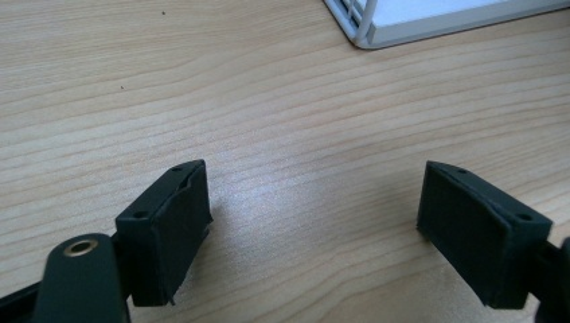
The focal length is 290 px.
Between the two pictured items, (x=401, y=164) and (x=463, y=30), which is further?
(x=463, y=30)

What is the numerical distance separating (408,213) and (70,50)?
0.176 meters

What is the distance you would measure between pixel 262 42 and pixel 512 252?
0.133 m

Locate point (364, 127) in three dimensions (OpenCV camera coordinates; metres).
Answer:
(0.034, -0.015, 0.124)

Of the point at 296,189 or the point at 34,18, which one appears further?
the point at 34,18

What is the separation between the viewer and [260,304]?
0.300 ft

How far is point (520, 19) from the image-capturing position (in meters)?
0.159

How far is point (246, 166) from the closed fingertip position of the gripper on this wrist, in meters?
0.025

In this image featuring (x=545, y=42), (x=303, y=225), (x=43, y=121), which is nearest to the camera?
(x=303, y=225)

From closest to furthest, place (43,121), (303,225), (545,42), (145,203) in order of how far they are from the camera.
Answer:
(145,203), (303,225), (43,121), (545,42)

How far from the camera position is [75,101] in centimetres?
13.1

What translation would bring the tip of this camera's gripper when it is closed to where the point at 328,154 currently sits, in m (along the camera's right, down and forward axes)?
(0.008, -0.011, 0.005)

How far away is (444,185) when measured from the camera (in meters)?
0.080

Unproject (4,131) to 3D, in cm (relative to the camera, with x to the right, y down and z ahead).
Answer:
(-11.9, -1.3, 12.3)

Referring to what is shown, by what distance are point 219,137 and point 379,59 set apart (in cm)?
8.7

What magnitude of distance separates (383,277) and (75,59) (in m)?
0.169

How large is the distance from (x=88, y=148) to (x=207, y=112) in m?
0.050

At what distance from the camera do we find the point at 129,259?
0.062 meters

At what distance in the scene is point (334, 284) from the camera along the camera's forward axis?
94mm

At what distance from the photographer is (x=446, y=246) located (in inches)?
3.14

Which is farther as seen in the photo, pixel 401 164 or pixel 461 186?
pixel 401 164

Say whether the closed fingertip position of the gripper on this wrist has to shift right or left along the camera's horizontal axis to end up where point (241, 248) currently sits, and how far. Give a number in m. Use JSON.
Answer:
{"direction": "left", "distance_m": 0.025}

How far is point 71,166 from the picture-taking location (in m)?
0.115

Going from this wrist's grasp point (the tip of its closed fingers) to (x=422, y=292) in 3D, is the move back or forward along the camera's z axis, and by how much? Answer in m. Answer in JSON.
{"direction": "back", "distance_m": 0.020}

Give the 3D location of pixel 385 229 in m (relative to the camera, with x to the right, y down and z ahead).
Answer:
(0.035, 0.024, 0.103)

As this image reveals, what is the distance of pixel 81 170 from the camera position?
11.4cm
